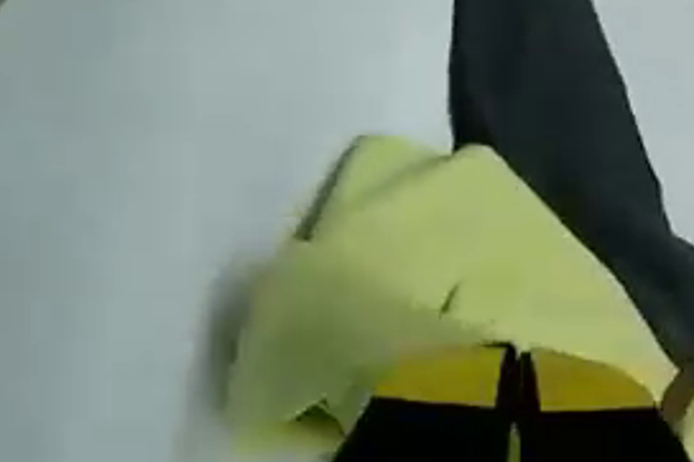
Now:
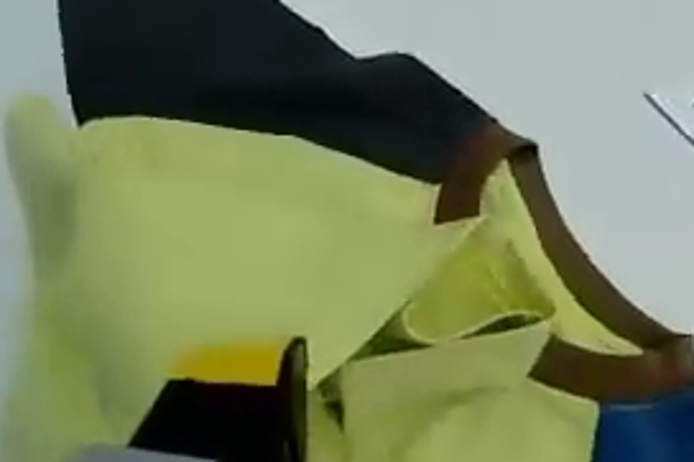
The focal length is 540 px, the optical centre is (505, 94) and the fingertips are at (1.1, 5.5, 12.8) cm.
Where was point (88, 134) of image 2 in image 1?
[468, 164]
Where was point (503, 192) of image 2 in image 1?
out of view
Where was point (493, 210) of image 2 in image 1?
out of view
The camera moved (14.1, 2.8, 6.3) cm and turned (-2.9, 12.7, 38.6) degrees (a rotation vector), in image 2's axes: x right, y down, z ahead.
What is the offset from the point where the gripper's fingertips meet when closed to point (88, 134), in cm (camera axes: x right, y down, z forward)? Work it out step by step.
Same point in image 1: (468, 164)
Lens distortion: too large to triangulate
Estimated depth: about 19.3 cm
Right of the camera: about -19.2 cm
Down from the camera: about 1.8 cm
From the fingertips = (right, down, depth) - fingertips = (-19.2, 1.8, 19.3) - (1.1, 5.5, 12.8) = (-20.3, -3.7, 6.5) cm
Would the fingertips close on that exact spot? no
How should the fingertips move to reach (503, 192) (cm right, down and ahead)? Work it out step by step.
Same point in image 1: out of view, so can't triangulate
Estimated depth: about 23.2 cm
Right of the camera = (x - centre x) * depth / focal length = (503 - 505) * 23.2 / 540 = -0.1 cm
Down from the camera = (y - centre y) * depth / focal length = (192 - 94) * 23.2 / 540 = 4.2 cm
From the fingertips = (right, down, depth) - fingertips = (-0.1, 4.2, 23.2) - (1.1, 5.5, 12.8) = (-1.2, -1.3, 10.4) cm
Would the fingertips close on that exact spot? no
